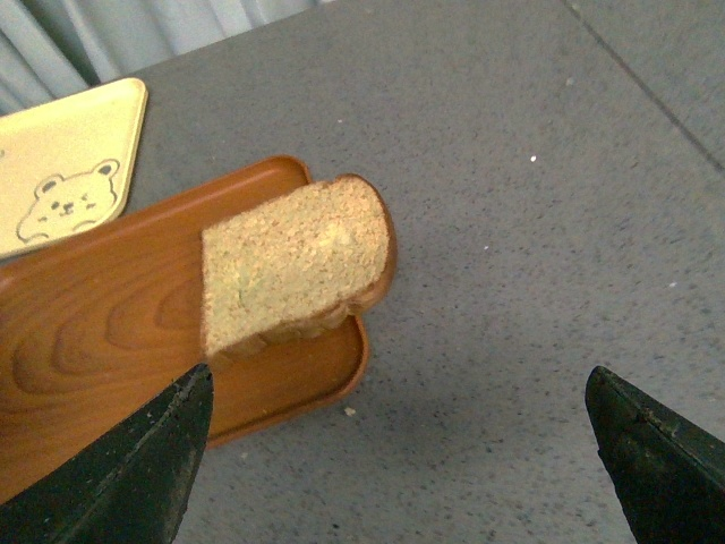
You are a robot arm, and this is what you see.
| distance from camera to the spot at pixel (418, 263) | 315 mm |
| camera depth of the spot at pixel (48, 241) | 402 mm |
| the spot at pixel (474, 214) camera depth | 326 mm |
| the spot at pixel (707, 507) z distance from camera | 68 mm |
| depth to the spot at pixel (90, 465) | 68 mm |
